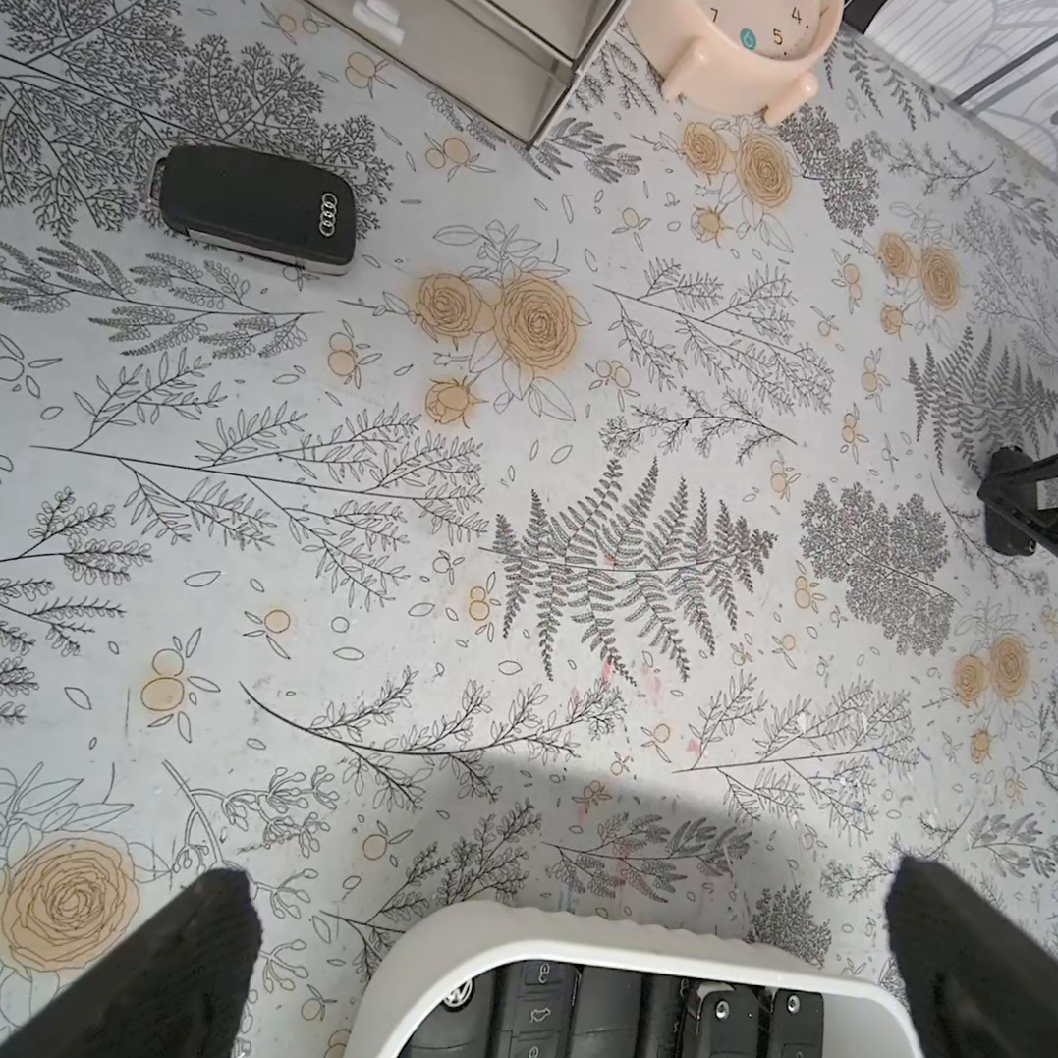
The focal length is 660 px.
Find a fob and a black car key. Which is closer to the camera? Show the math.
Fob: at (246, 200), depth ≈ 23.8 cm
Black car key: at (796, 1035), depth ≈ 29.4 cm
Comparison: 23.8 < 29.4
Closer: fob
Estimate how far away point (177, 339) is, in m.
0.242
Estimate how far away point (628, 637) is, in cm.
31.2
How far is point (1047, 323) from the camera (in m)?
0.478
